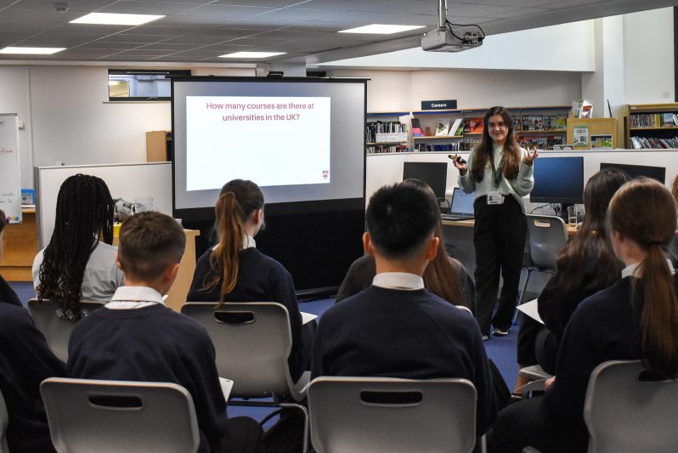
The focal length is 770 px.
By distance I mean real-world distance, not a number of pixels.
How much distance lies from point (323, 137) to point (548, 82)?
26.7 ft

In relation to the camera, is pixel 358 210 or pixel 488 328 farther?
pixel 358 210

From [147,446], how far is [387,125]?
11.9 m

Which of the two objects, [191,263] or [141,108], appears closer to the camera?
[191,263]

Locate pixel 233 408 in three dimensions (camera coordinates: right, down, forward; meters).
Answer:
(-0.57, 0.98, 4.18)

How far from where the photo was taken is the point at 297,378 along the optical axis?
3093 millimetres

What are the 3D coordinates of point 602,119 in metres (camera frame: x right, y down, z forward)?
(3.45, -1.41, 10.26)

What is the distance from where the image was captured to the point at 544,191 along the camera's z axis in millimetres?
6266

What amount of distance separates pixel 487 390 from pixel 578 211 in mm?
4439

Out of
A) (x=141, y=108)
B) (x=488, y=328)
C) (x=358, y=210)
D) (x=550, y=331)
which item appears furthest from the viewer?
(x=141, y=108)

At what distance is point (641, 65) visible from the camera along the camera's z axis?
41.5 ft

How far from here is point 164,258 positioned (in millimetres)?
2014

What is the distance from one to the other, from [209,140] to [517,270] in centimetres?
262

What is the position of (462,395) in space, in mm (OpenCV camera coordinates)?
(284, 388, 1806)

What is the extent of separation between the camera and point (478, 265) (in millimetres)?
5413

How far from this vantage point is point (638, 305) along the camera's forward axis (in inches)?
78.1

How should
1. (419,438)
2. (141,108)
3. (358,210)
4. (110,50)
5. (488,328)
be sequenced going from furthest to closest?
(141,108)
(110,50)
(358,210)
(488,328)
(419,438)

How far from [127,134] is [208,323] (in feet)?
30.6

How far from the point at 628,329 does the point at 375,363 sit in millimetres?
656

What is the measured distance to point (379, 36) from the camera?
29.6 feet

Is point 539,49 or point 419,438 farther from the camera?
point 539,49

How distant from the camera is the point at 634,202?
2069 mm

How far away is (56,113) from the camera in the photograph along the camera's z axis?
1100 centimetres
